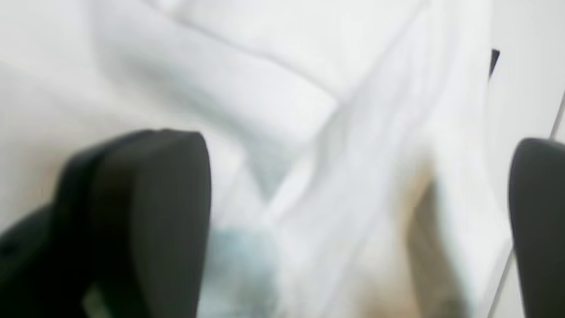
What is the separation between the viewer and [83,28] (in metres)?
0.158

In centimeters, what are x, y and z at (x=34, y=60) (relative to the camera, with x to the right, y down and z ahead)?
(-6.6, -2.6, 15.9)

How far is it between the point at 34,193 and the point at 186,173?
0.084 m

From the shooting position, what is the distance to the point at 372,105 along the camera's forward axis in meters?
0.159

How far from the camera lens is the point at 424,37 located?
15.7 centimetres

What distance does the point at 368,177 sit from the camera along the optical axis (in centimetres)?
16.0

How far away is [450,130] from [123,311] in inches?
4.42

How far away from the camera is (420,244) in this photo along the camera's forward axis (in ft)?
0.529

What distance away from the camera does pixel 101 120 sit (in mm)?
160

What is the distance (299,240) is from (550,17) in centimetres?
10.2

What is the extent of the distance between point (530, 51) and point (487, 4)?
0.019 metres

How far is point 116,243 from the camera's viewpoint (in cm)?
7.7

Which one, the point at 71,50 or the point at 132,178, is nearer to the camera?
the point at 132,178

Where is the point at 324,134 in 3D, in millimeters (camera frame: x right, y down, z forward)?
(13, -7, 160)

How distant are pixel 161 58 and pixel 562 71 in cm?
11.9

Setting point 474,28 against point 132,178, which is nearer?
point 132,178

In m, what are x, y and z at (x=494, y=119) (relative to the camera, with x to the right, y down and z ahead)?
(0.065, -0.012, 0.158)

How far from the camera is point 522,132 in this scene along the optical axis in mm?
159

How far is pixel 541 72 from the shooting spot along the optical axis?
157 mm

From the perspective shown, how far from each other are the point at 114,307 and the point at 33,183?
0.094m

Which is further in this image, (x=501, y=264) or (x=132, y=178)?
(x=501, y=264)
